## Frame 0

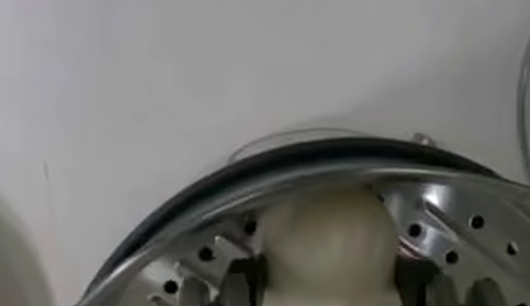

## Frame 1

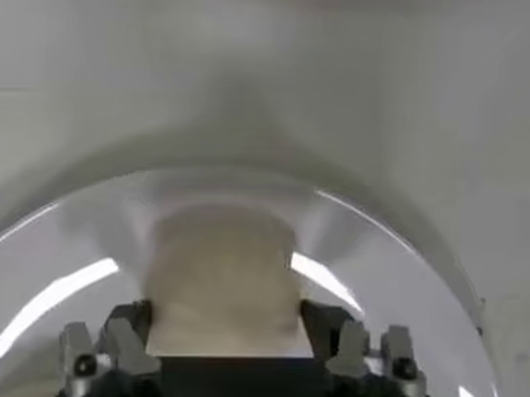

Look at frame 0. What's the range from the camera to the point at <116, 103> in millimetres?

375

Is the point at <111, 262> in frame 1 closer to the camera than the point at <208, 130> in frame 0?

yep

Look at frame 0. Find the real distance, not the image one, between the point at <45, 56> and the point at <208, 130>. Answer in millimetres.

127

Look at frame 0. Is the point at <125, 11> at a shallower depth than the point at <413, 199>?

nope

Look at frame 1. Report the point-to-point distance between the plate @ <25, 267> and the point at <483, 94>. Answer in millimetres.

266

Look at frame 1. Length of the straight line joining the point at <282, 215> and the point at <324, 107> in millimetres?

69

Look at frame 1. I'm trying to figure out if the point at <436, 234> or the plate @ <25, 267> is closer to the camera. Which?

plate @ <25, 267>

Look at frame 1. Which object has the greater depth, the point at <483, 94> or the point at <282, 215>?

point at <483, 94>

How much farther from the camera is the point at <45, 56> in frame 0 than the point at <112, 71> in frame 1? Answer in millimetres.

121

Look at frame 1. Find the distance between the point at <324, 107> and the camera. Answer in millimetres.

274

